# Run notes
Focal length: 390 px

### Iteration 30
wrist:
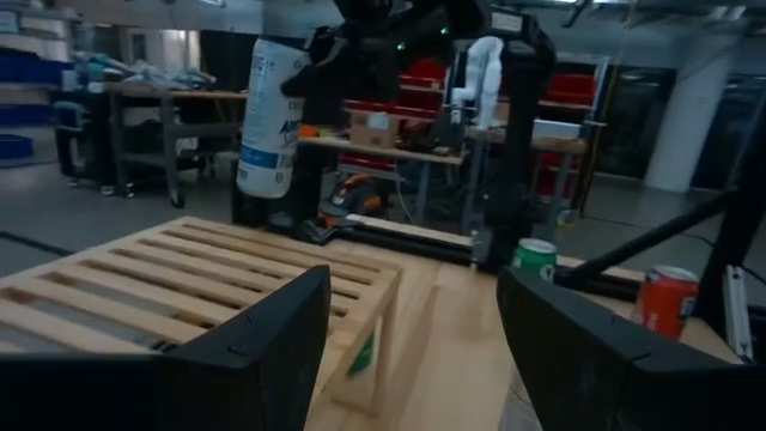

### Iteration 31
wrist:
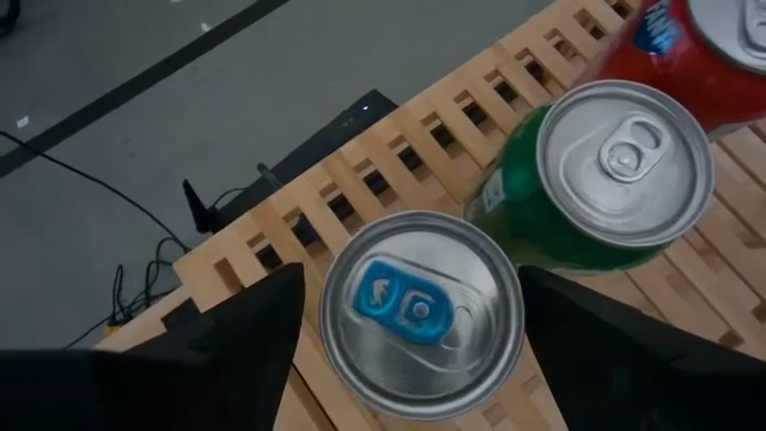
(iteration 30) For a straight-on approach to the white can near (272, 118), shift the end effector 0.125 m left and 0.018 m up.
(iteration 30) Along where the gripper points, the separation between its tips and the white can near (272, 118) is 0.304 m.
